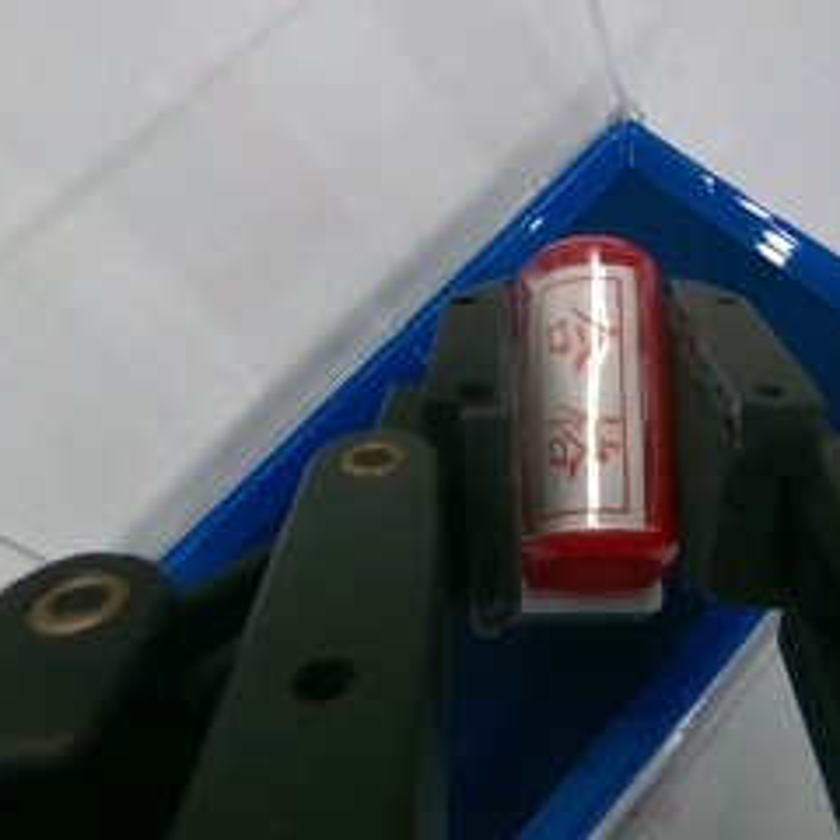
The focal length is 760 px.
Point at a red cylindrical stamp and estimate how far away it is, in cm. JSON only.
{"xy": [589, 302], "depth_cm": 10.4}
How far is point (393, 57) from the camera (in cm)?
19.0
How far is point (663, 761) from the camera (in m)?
0.119
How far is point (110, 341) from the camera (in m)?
0.168
